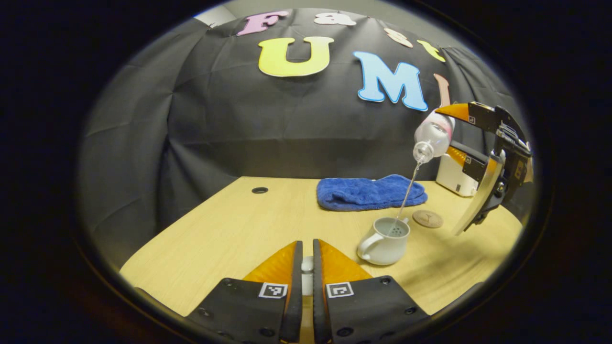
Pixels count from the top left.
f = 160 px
<question>distance from the surface at (253,107) to the round cork coaster seen at (427,219)? (Unit: mm)</question>
<answer>~752 millimeters</answer>
<question>At what distance from the camera does the round cork coaster seen at (427,219) appear? (Unit: mm)</question>
<answer>~306 millimeters</answer>
<question>Less than 110 millimeters between the lens and the table seen at (229,234)?</question>
<answer>No</answer>
